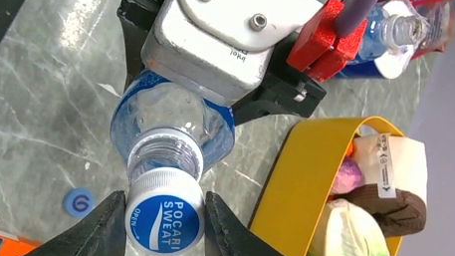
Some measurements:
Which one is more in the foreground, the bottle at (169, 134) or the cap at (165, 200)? The cap
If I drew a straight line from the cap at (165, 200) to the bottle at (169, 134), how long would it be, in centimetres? 3.8cm
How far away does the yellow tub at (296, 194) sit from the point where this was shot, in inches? 20.4in
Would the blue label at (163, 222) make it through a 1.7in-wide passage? Yes
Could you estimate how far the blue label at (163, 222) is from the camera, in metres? 0.136m
